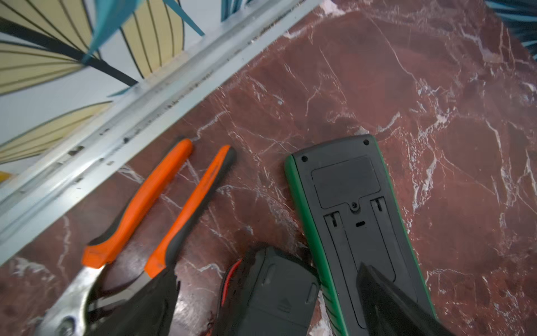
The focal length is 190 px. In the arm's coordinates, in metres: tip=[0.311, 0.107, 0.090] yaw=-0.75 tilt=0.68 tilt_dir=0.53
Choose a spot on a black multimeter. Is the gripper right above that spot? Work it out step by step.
Black multimeter: pixel (270, 290)
Spot straight below the gripper: (255, 252)
Gap right in the image ≈ 0.011 m
Gap up in the image ≈ -0.023 m
Image right, in the arm's axes = (cos(yaw), sin(yaw)) = (cos(-0.75), sin(-0.75)) = (0.732, -0.682)
Image up, in the arm's axes = (-sin(yaw), cos(yaw)) = (0.682, 0.732)
Move = gap right × image right + gap up × image up = 0.011 × (0.732, -0.682) + (-0.023) × (0.682, 0.732) = (-0.008, -0.024) m
Goal = tip + move = (0.311, 0.107) + (-0.008, -0.024) = (0.303, 0.083) m
Distance to move = √((-0.008)² + (-0.024)²) = 0.025 m
Lined up (within 0.02 m)? 0.025 ≥ 0.02, so no
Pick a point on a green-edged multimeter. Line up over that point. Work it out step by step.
Green-edged multimeter: pixel (348, 217)
Spot straight below the gripper: (255, 252)
Gap right in the image ≈ 0.077 m
Gap up in the image ≈ 0.021 m
Image right, in the arm's axes = (cos(yaw), sin(yaw)) = (cos(-0.75), sin(-0.75)) = (0.732, -0.682)
Image up, in the arm's axes = (-sin(yaw), cos(yaw)) = (0.682, 0.732)
Move = gap right × image right + gap up × image up = 0.077 × (0.732, -0.682) + 0.021 × (0.682, 0.732) = (0.071, -0.037) m
Goal = tip + move = (0.311, 0.107) + (0.071, -0.037) = (0.382, 0.070) m
Distance to move = √(0.071² + (-0.037)²) = 0.080 m
Already lined up (within 0.02 m)? 0.080 ≥ 0.02, so no
